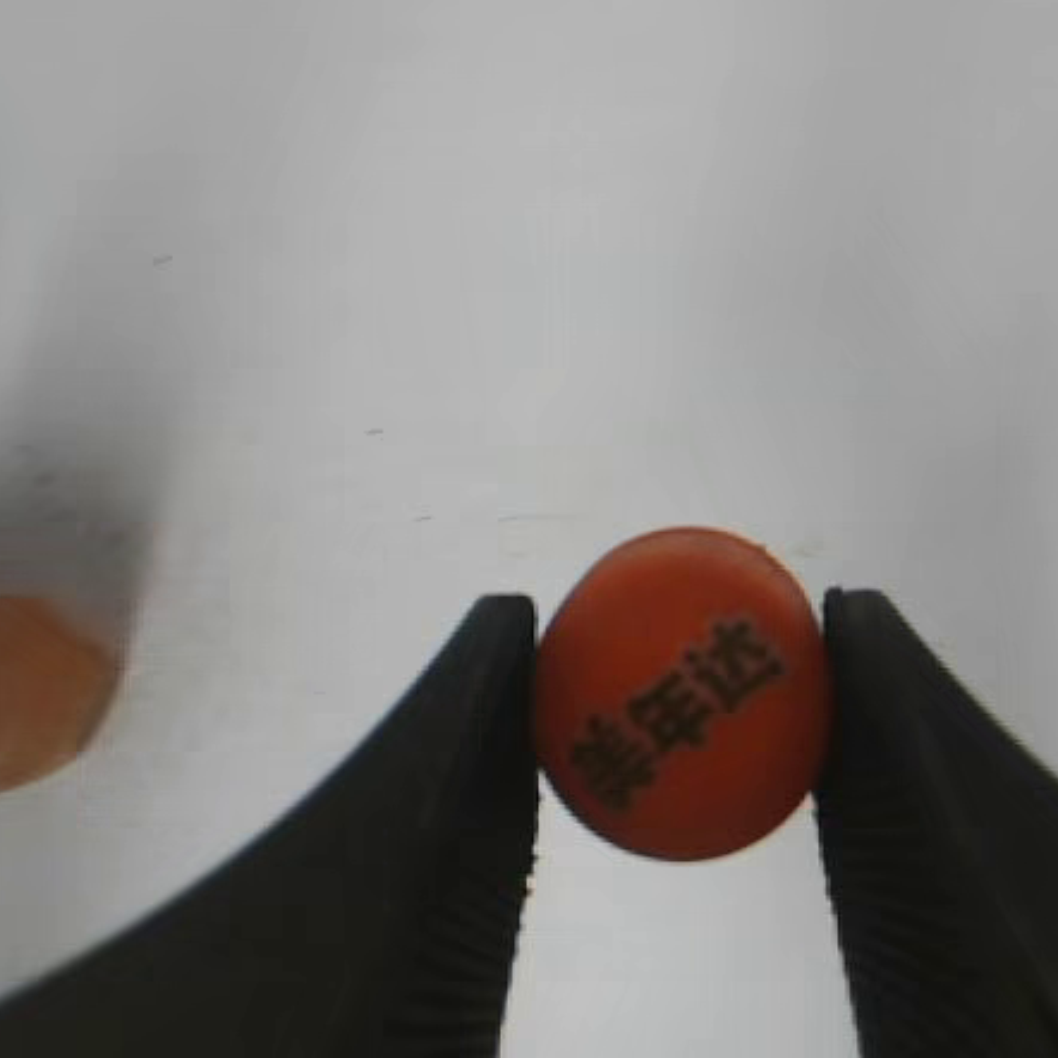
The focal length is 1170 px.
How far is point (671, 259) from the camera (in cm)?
38.7
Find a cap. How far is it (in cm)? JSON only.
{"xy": [683, 690], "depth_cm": 10.9}
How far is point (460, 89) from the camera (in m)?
0.39
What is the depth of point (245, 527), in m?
0.38
